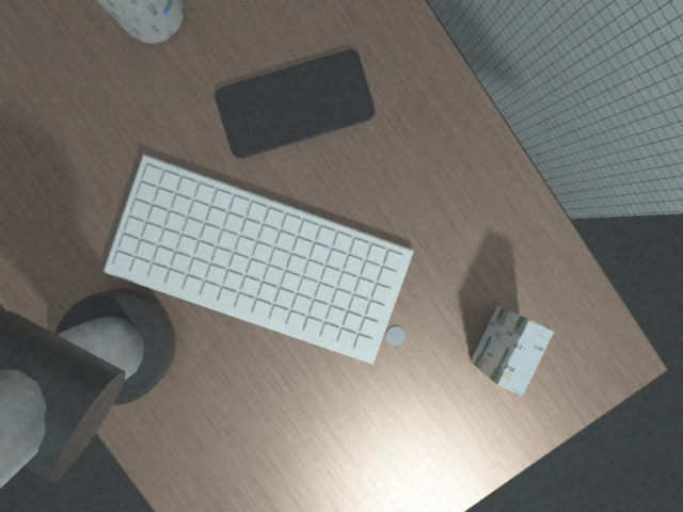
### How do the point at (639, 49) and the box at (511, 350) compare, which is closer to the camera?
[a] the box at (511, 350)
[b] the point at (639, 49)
a

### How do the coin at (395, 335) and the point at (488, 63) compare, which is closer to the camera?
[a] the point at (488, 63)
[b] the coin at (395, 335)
b

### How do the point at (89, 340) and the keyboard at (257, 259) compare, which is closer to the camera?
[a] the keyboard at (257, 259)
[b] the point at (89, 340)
b

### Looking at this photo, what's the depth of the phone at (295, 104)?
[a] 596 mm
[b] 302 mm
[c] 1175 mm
a

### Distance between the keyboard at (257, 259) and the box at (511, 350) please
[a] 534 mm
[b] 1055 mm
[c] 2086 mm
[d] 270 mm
d

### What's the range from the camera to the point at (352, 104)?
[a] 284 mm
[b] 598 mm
b

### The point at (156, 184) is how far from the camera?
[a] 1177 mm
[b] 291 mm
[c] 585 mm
c

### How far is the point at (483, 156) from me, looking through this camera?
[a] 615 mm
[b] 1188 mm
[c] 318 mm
a

